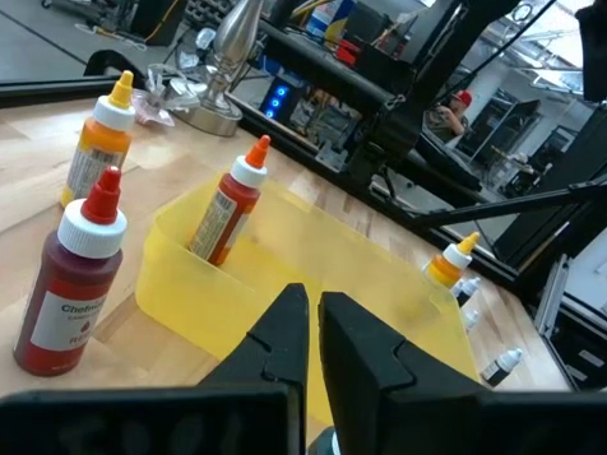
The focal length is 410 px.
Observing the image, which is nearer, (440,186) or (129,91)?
(129,91)

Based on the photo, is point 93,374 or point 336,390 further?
point 93,374

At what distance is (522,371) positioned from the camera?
0.562 meters

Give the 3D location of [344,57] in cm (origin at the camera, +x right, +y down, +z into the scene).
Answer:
(12.6, -52.2, 128.4)

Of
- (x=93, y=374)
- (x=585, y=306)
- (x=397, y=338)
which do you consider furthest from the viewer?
(x=585, y=306)

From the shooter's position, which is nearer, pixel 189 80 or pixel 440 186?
pixel 189 80

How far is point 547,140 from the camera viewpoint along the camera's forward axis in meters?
4.233

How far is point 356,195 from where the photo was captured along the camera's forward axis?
803 mm

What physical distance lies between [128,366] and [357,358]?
0.734 ft

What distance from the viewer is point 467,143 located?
14.691ft

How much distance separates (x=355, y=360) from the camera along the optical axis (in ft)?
0.239

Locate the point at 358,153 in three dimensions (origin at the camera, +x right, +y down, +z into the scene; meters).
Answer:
(0.104, -0.140, 0.792)

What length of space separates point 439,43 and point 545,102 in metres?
4.246

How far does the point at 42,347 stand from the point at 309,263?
0.934ft

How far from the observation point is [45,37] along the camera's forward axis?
3062 millimetres

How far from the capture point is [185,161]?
0.543 metres

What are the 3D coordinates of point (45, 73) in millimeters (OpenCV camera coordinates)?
(-1693, -1012, 2602)

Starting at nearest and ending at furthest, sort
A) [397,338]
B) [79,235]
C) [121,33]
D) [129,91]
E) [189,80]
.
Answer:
[397,338]
[79,235]
[129,91]
[189,80]
[121,33]

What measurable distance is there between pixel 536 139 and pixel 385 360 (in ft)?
16.006

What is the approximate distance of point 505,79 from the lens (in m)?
4.239

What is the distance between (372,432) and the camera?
0.066 m

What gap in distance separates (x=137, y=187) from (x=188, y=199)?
0.466 feet

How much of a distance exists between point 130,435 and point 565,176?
169.59 inches
